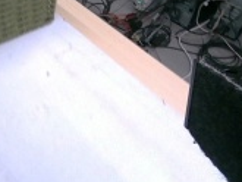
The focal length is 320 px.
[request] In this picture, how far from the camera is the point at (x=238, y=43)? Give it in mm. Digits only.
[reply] 1718
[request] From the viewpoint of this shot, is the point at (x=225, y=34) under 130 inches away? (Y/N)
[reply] Y
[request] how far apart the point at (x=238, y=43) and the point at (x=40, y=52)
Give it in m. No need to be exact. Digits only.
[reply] 1.46
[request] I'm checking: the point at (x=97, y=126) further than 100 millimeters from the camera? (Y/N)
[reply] Y
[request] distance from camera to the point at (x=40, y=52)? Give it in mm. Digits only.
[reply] 428
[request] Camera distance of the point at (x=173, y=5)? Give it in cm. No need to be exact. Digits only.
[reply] 169
